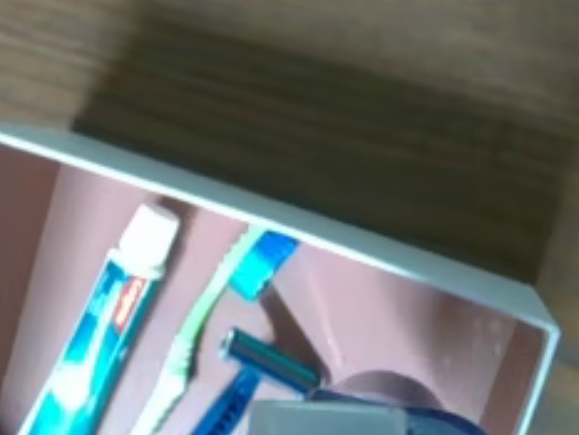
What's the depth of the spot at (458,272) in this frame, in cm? 25.8 centimetres from the camera.
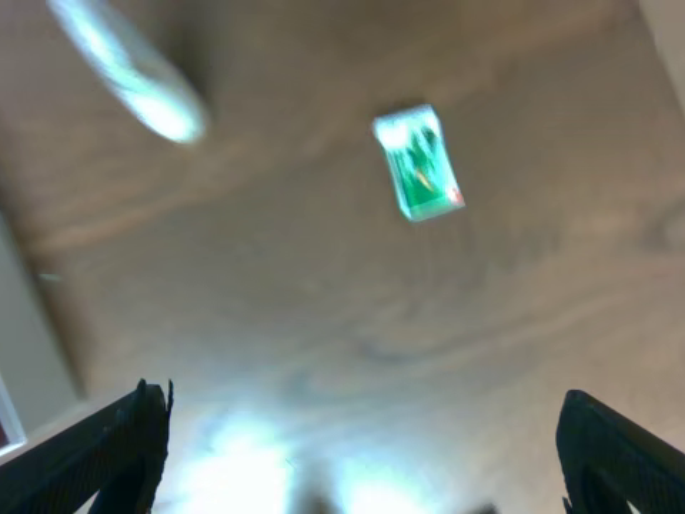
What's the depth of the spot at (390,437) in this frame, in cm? 43.7 centimetres from the camera.
